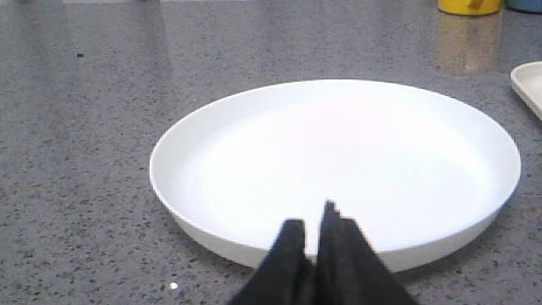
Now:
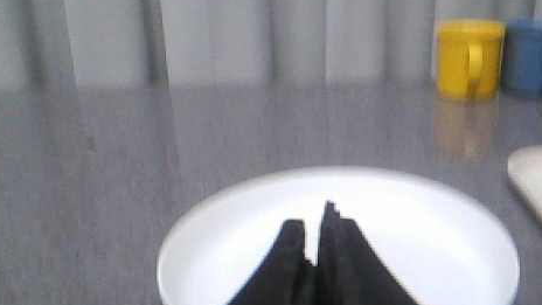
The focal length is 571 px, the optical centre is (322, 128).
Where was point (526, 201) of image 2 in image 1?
[528, 107]
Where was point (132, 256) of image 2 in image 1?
[124, 155]
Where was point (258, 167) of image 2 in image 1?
[253, 78]
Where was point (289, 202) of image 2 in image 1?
[284, 107]
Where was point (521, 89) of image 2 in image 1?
[526, 5]
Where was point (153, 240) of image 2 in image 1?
[145, 141]
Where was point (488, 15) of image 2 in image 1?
out of view
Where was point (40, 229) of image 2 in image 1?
[28, 131]
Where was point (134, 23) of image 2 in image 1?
out of view
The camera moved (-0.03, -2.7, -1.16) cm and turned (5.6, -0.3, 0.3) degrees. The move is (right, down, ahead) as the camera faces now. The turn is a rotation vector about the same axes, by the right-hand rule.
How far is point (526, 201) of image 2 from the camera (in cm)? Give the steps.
In image 1: (528, 107)
Lens distortion: small
Without the rotation = (528, 107) rotated by (-5.6, 0.3, -0.3) degrees = (532, 162)
Shift in y = 162 - 201 = -39 px
Pixels from centre = 162 - 128 = 34 px
Depth = (focal length * move down - pixels from centre * move ahead) / shift = (571 * (-2.7) - 34 * (-1.16)) / (-39) = (-1541.7 - (-39.44)) / (-39) = -1502.26 / (-39) = 38.5 cm
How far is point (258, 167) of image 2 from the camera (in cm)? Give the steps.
In image 1: (253, 78)
Lens distortion: small
Without the rotation = (253, 78) rotated by (-5.6, 0.3, -0.3) degrees = (256, 134)
Shift in y = 134 - 167 = -33 px
Pixels from centre = 134 - 128 = 6 px
Depth = (focal length * move down - pixels from centre * move ahead) / shift = (571 * (-2.7) - 6 * (-1.16)) / (-33) = (-1541.7 - (-6.96)) / (-33) = -1534.74 / (-33) = 46.5 cm
